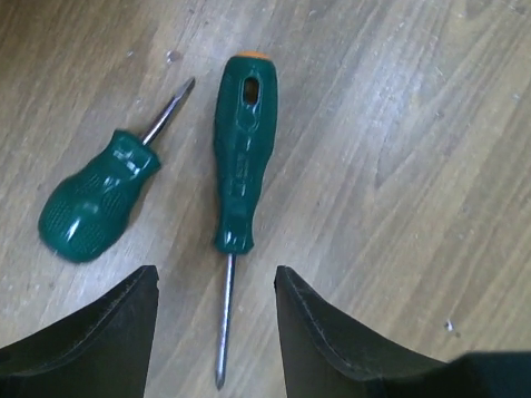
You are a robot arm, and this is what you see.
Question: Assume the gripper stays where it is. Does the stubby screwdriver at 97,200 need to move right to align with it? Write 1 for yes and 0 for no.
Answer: 1

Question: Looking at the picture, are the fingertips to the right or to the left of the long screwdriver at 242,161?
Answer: left

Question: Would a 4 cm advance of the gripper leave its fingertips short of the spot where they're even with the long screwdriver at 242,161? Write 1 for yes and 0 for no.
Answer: 1

